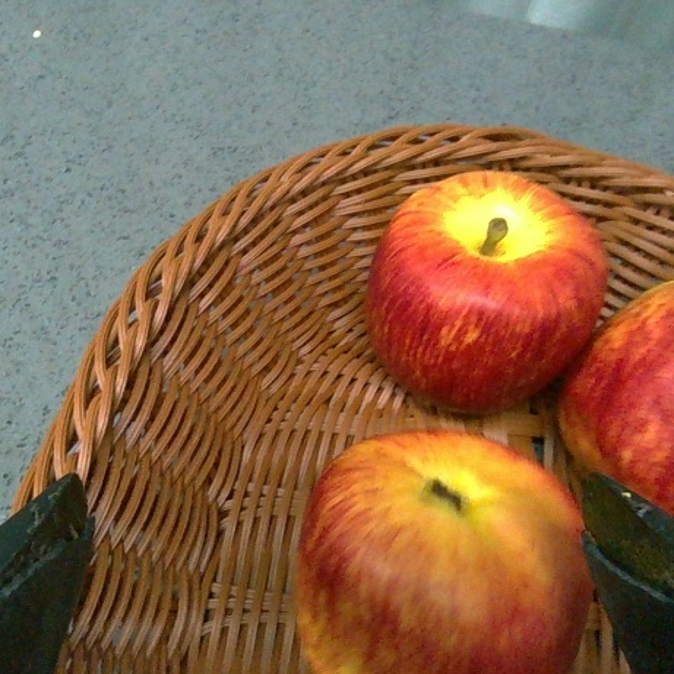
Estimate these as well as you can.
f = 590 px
<question>how far forward along the approach axis is the apple basket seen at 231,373 relative to the finger tips
(Unit: millimetres)</question>
<answer>Roughly 89 millimeters ahead of the tips.</answer>
<question>How far ahead of the fingertips, in the direction they point, is the red apple seen at 649,395? (Unit: millimetres)</question>
<answer>Approx. 42 millimeters.</answer>
<question>left or right of the gripper, the apple basket?</question>
<answer>Left.</answer>
<question>Lateral offset direction of the red apple seen at 649,395 relative to the TCP: left or right?</question>
<answer>Hmm, right.</answer>
